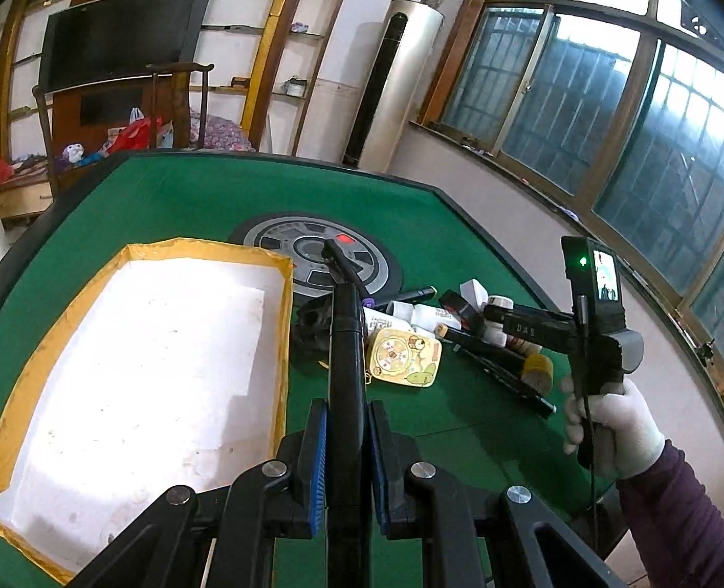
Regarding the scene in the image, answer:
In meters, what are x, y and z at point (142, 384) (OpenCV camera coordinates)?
(-0.160, 0.062, 0.181)

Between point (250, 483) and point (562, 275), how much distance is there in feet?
4.35

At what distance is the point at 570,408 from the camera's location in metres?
0.23

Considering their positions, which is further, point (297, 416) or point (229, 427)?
point (297, 416)

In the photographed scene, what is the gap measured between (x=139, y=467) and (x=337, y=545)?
0.15 meters

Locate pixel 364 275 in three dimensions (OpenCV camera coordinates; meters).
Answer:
(0.003, -0.022, 0.388)

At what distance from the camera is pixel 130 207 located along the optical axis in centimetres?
36.4

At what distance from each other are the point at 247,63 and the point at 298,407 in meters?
2.27

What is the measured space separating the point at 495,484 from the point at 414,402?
0.347 feet

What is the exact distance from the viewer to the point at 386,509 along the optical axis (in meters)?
0.06

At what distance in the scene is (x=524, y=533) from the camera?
47mm

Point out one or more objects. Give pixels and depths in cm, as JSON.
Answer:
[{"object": "green table", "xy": [186, 198], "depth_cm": 42.4}, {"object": "long black pen", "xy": [346, 371], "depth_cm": 11.3}]

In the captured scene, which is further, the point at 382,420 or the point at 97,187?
the point at 97,187

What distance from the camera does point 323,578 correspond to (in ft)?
0.41

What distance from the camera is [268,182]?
0.55 metres

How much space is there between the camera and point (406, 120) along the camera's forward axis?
6.080 feet

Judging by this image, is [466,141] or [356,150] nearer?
[466,141]

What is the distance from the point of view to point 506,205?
1.35 m
